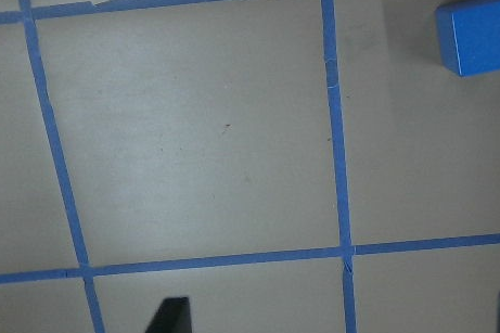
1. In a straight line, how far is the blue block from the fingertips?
0.264 meters
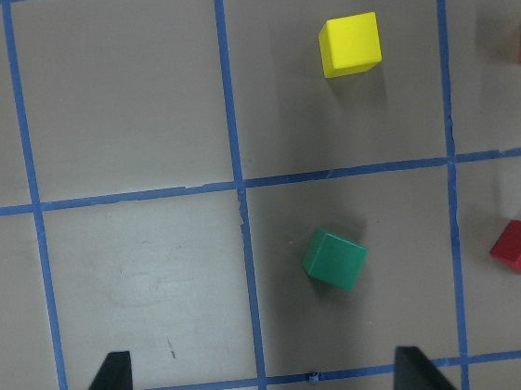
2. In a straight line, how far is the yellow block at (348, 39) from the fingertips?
0.374 meters
